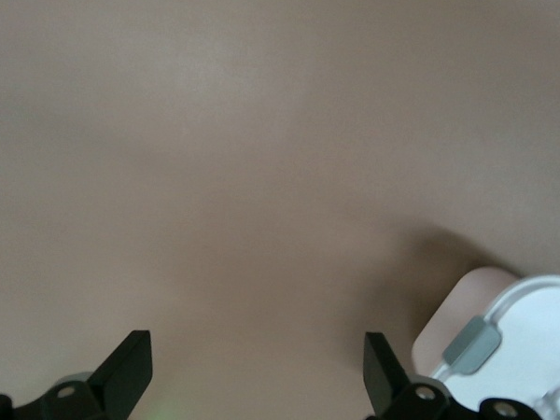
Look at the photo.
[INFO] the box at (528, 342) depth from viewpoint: 38.0 cm
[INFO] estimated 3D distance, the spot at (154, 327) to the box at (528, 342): 52.7 cm
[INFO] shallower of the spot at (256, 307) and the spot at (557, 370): the spot at (557, 370)
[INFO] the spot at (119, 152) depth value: 55.0 cm
